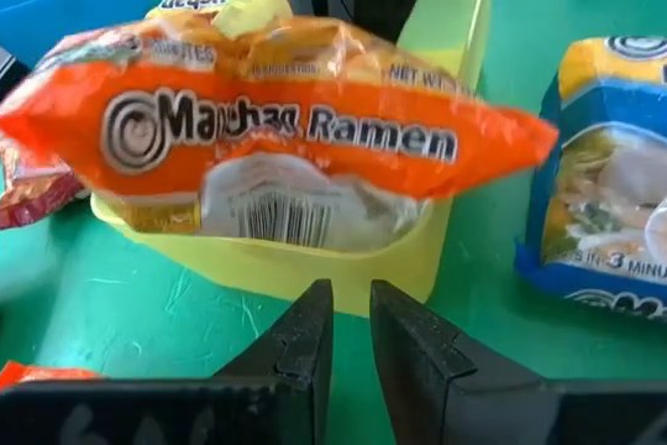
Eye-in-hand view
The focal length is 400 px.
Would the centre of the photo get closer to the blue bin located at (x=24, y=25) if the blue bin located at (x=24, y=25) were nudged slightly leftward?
no
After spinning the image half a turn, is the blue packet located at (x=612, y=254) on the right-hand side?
no
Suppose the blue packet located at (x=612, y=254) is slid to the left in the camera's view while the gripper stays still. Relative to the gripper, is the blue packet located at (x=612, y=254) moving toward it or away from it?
toward it
